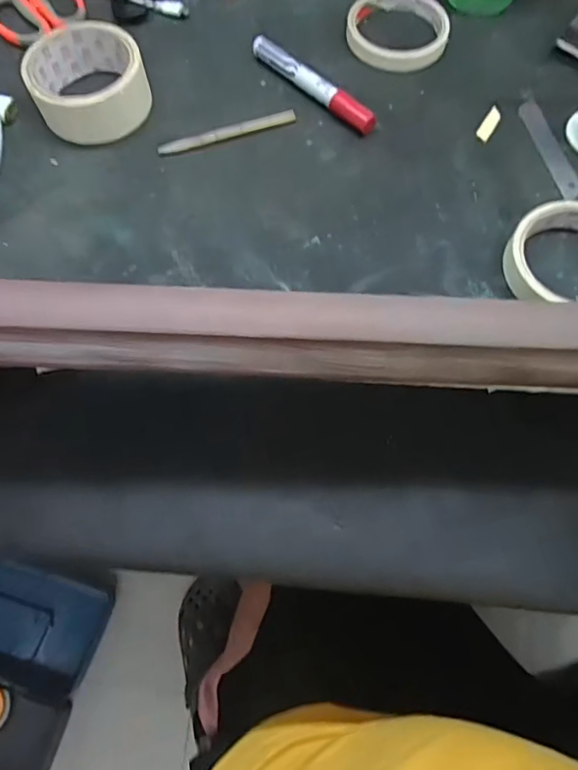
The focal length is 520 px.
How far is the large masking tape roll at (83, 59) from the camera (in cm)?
42.2
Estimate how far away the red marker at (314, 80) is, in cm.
43.2
